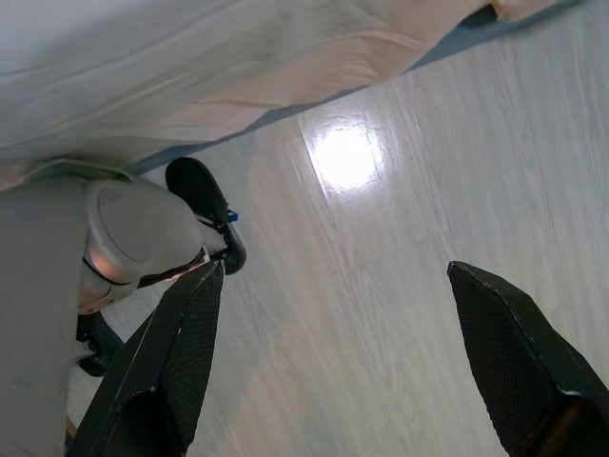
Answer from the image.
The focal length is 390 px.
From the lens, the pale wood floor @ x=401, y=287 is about 0.71 m away.
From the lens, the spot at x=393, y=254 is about 0.70 m away.
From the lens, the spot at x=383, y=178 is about 0.66 m away.
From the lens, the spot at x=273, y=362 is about 0.71 m away.
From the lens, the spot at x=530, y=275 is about 0.74 m away.
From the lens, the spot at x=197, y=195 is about 0.60 m away.
